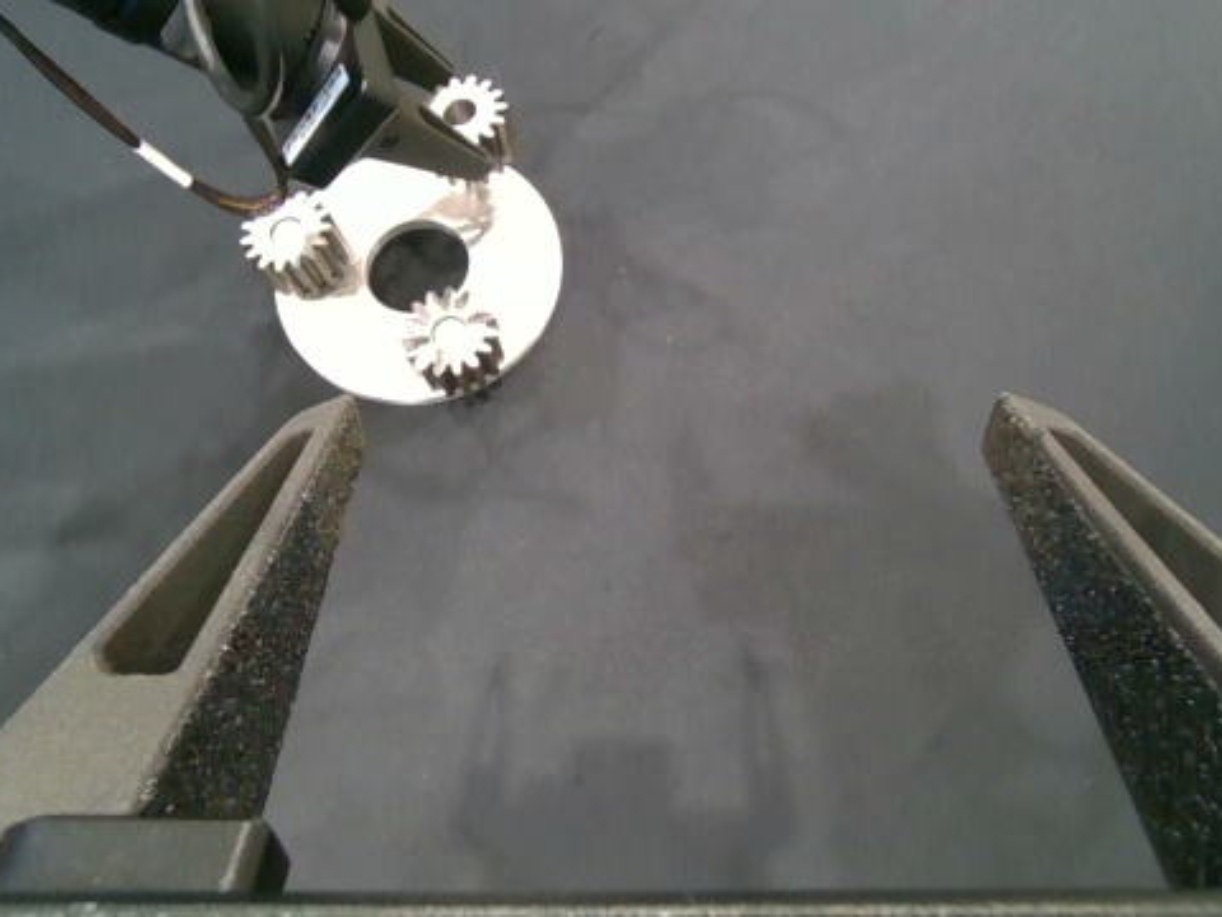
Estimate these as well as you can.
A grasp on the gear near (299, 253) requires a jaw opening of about 39 millimeters.
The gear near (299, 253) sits 374 millimeters from the camera.
